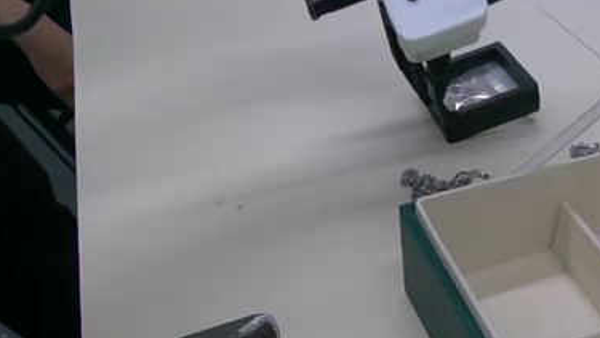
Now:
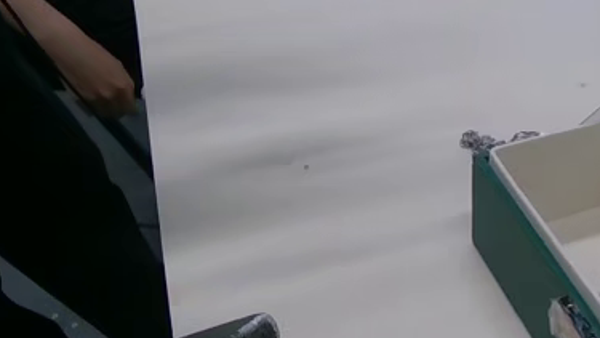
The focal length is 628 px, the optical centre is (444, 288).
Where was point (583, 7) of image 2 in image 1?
[533, 39]
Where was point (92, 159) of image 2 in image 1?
[38, 180]
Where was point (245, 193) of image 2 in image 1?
[172, 235]
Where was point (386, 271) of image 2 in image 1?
[313, 322]
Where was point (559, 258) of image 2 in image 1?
[480, 323]
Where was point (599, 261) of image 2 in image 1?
[533, 313]
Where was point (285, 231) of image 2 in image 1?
[211, 277]
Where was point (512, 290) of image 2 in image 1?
out of view
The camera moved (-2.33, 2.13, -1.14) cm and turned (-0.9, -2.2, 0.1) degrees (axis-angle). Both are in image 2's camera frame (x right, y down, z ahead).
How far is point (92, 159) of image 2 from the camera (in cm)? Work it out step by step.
Same point in image 1: (38, 180)
Lens distortion: too large to triangulate
Depth: about 81.8 cm
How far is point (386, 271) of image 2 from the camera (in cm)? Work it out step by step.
Same point in image 1: (313, 322)
Lens distortion: small
Corrected for the turn = (313, 322) rotated by (0.9, 2.2, -0.1) degrees = (338, 312)
Shift in x = 338 - 386 = -48 px
Pixels from centre = 338 - 444 = -106 px
Depth = (focal length * move right - pixels from centre * move ahead) / shift = (628 * (-2.33) - (-106) * (-1.14)) / (-48) = (-1463.24 - 120.84) / (-48) = -1584.08 / (-48) = 33.0 cm
